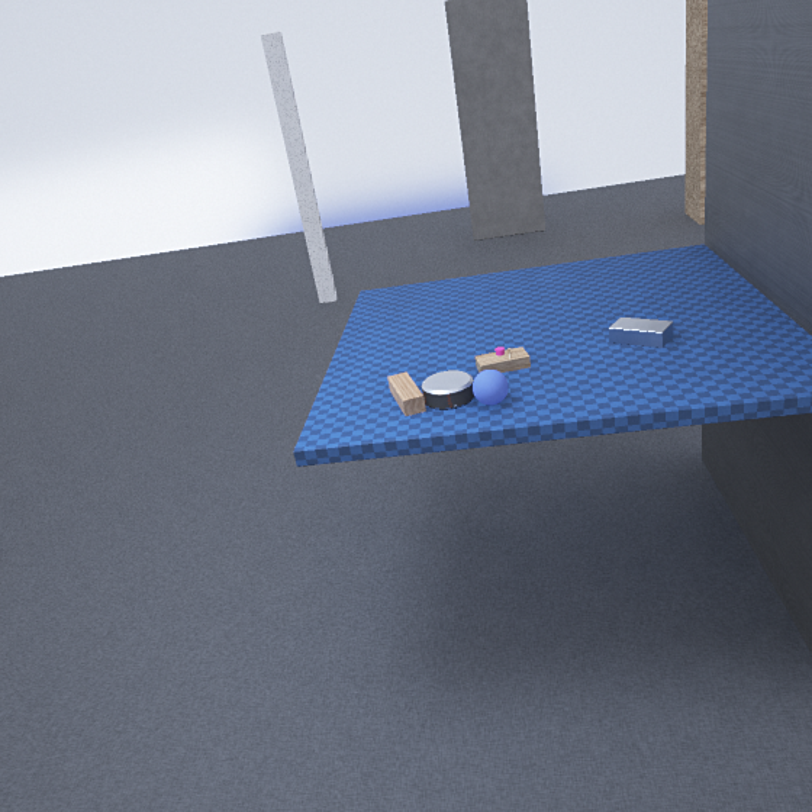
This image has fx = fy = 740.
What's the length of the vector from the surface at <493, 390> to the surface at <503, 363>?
~14.5cm.
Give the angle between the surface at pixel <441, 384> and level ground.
~2°.
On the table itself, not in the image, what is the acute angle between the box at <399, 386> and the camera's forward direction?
~10°.
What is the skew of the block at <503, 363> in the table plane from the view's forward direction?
~88°.
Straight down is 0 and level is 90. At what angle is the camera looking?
~65°.
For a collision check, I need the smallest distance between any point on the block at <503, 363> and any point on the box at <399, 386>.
~12.2cm.
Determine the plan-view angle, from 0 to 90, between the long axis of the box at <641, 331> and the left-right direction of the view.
~37°.
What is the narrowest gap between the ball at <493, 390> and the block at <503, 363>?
~8.1cm.
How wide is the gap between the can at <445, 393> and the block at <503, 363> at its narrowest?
~5.0cm.
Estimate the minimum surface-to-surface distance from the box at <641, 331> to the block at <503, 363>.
~15.5cm.
